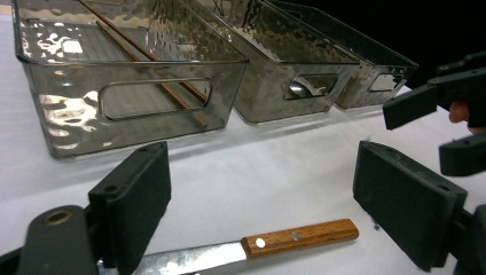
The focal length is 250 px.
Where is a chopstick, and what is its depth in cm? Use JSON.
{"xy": [197, 94], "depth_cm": 27.1}
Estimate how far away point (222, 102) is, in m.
0.229
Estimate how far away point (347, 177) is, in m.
0.257
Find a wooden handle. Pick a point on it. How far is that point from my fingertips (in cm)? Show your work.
Where the fingertips would meet: at (263, 154), depth ≈ 11.4 cm
Wooden handle: at (265, 244), depth ≈ 15.7 cm
Forward = object depth - fingertip depth = 15.7 - 11.4 = 4.3 cm
Right of the fingertips ≈ 0.5 cm
Down from the fingertips ≈ 6.0 cm
Straight-line distance = sqrt(forward^2 + right^2 + down^2) = sqrt(4.3^2 + 0.5^2 + 6.0^2) = 7.4 cm
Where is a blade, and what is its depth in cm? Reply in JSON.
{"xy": [191, 260], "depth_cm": 13.9}
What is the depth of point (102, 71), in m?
0.150
